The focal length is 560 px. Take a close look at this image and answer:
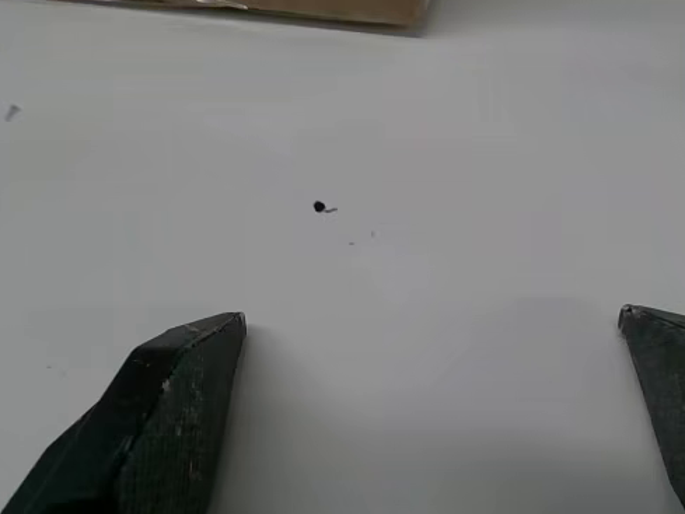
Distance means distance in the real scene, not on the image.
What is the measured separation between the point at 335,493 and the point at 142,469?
3.7cm

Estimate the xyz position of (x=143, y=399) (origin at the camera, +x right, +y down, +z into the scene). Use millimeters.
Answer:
(-24, 17, 67)

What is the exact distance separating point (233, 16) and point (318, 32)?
33mm

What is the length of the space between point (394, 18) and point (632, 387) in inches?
5.16

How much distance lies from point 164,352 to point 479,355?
58 millimetres

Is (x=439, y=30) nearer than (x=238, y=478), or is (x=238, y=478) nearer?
(x=238, y=478)

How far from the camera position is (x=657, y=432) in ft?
0.271

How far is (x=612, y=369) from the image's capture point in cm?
10.0

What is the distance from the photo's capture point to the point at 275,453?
9.4cm

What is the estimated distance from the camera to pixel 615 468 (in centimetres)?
8.8

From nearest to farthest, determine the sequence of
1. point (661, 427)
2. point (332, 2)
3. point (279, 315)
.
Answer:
point (661, 427), point (279, 315), point (332, 2)

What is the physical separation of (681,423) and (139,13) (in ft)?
0.689

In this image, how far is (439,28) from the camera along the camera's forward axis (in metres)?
0.186

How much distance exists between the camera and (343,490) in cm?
8.9

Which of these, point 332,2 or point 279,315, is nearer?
point 279,315

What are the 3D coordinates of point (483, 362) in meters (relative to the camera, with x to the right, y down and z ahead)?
(0.027, 0.020, 0.103)

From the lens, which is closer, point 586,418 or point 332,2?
point 586,418

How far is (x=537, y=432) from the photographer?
9.3 cm

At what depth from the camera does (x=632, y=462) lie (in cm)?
8.9

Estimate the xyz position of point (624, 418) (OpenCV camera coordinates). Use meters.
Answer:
(0.050, 0.029, 0.094)

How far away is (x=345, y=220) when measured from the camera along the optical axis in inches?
5.06

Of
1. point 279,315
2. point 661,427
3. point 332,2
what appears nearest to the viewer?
point 661,427

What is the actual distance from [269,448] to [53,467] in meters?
0.040
